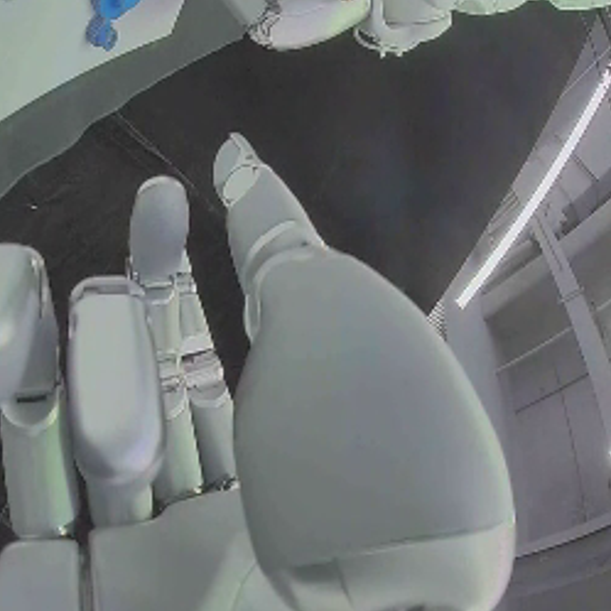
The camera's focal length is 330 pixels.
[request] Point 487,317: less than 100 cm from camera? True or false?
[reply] false
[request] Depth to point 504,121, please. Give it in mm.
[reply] 929 mm or so.
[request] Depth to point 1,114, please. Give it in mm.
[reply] About 149 mm.
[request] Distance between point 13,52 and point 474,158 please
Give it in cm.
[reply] About 118.4 cm.
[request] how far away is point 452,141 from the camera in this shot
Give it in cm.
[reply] Approximately 97.2 cm.
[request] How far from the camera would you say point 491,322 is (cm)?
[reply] Estimated at 275.6 cm.
